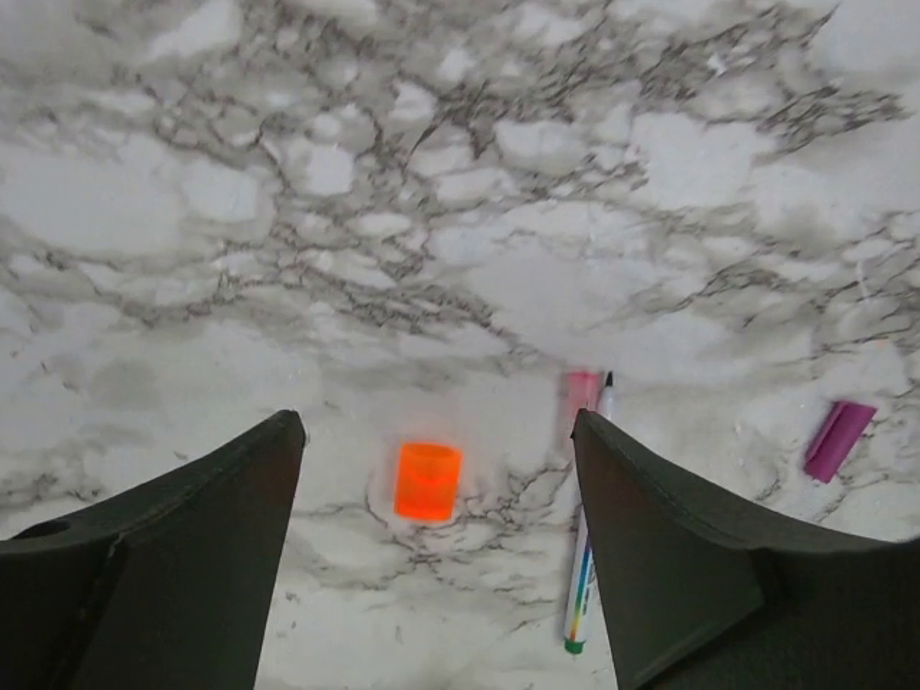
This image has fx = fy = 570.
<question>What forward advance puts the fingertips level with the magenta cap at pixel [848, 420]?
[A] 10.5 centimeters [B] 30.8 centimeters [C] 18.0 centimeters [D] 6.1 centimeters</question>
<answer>[D] 6.1 centimeters</answer>
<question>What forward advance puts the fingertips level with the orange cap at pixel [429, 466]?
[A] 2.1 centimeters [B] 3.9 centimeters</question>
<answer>[B] 3.9 centimeters</answer>
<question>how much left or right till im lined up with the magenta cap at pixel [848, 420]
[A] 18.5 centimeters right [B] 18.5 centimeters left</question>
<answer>[A] 18.5 centimeters right</answer>
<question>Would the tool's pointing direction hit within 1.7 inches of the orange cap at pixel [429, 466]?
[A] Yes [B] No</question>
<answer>[B] No</answer>
